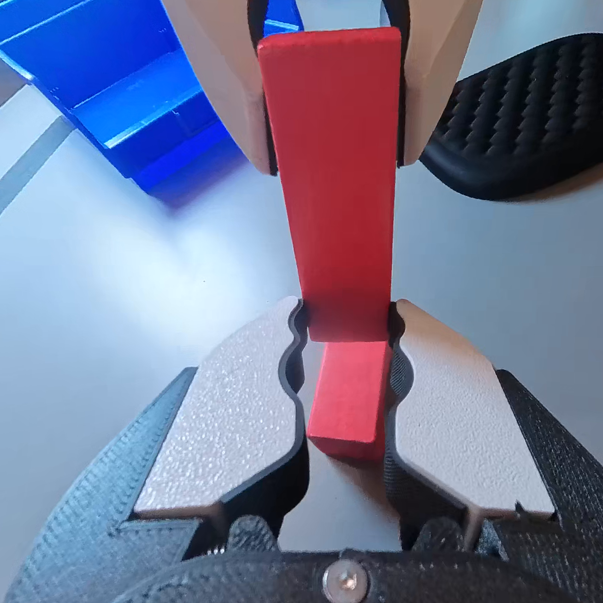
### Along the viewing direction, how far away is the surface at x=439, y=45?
89 mm.

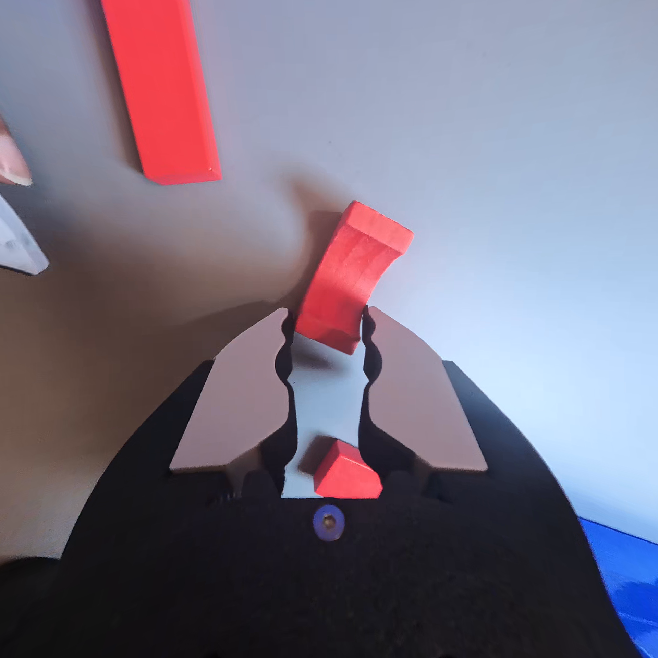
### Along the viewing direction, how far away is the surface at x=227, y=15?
119 mm.

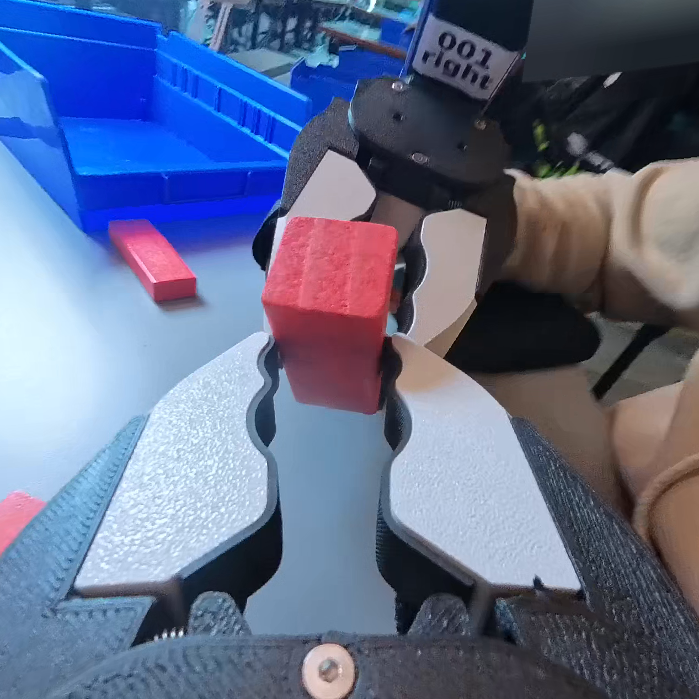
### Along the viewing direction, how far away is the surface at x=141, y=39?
520 mm.

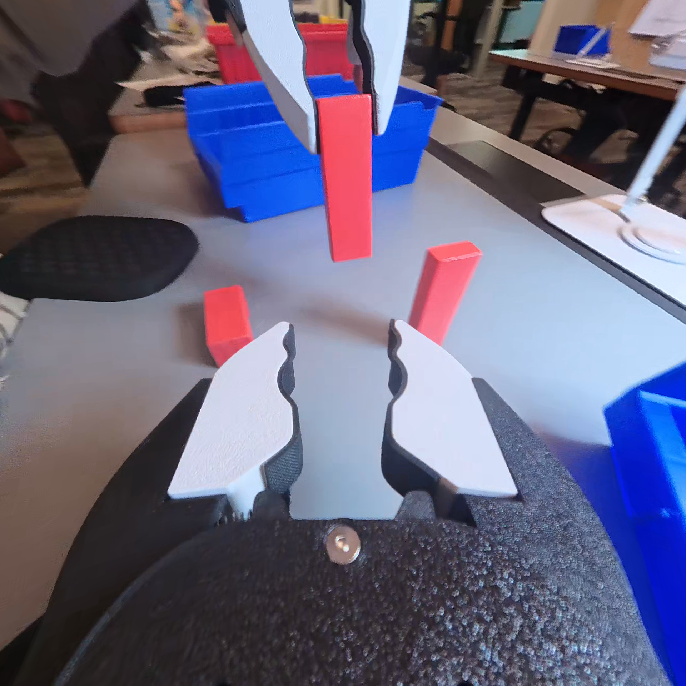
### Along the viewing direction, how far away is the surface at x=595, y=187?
438 mm.

